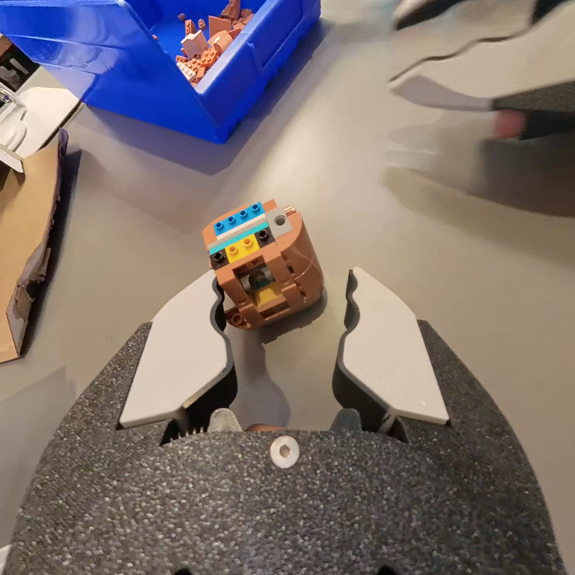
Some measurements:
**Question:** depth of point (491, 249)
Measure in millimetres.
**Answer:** 139 mm

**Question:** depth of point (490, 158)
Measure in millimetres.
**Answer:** 157 mm

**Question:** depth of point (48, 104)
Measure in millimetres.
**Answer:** 346 mm

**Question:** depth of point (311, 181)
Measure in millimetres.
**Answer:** 188 mm

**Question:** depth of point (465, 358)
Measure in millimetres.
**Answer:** 125 mm

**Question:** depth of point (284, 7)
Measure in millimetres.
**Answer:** 197 mm

